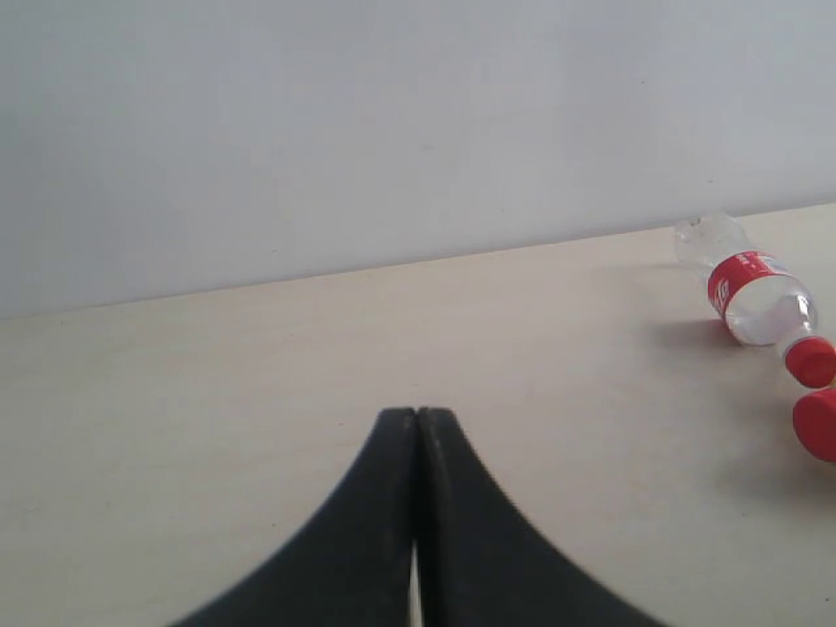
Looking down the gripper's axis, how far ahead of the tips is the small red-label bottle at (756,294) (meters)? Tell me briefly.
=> About 0.349 m.
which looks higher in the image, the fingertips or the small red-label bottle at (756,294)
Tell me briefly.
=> The small red-label bottle at (756,294) is higher in the image.
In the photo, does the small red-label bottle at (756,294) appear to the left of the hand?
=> no
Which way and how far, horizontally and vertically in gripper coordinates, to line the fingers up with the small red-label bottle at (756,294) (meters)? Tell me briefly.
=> It's 0.252 m to the right and 0.105 m down.
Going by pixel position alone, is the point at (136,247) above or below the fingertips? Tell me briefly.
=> The point at (136,247) appears above the fingertips in the picture.
